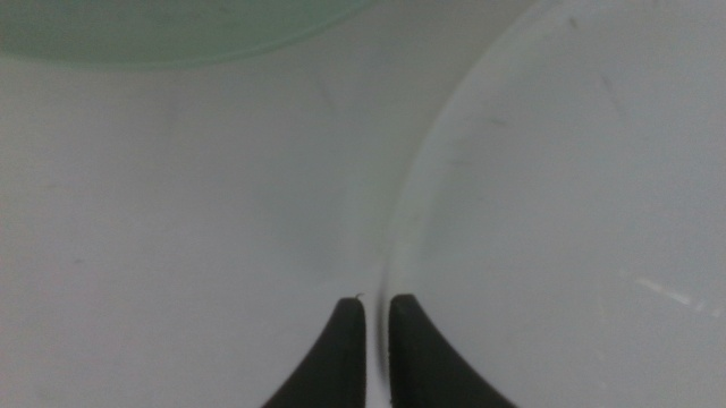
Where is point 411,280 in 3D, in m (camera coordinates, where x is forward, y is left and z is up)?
(0.138, -0.013, -0.021)

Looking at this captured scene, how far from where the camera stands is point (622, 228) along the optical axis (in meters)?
0.144

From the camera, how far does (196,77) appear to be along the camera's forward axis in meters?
0.122

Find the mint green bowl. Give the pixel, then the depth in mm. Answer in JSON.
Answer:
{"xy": [170, 23], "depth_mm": 119}

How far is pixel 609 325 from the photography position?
0.149m

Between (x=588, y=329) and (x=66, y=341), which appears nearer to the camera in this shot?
(x=66, y=341)

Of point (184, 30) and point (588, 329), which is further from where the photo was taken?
point (588, 329)

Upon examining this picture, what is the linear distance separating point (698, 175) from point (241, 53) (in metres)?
0.128

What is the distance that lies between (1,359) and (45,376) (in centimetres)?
1.1

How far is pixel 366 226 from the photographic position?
138 mm

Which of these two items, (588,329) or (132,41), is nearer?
(132,41)

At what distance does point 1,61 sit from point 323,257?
0.283 ft

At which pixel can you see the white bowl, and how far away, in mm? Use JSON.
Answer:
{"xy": [568, 204], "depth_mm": 141}

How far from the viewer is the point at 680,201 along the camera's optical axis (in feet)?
0.476

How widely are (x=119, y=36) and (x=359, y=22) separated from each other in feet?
0.183

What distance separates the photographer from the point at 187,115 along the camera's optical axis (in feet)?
0.405

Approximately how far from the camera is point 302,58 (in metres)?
0.127

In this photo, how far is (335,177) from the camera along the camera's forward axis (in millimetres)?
134

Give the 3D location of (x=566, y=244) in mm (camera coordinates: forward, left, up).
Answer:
(143, -56, -11)
